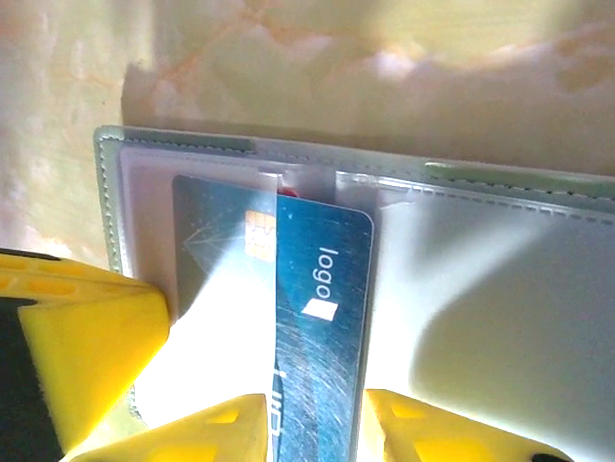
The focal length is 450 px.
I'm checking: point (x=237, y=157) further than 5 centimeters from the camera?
Yes
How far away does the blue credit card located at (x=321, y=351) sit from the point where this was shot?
~10.1 centimeters
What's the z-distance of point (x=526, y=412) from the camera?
~8.2 centimeters
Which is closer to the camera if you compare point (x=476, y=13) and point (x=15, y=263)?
Point (x=476, y=13)
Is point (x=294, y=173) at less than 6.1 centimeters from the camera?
No
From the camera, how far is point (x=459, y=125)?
~8.2 centimeters
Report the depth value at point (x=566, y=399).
~7.7 centimeters
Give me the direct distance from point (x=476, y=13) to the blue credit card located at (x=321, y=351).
~7.4 centimeters
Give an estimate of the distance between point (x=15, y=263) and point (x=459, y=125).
~11.8 centimeters
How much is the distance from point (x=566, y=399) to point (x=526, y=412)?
~0.8 centimeters
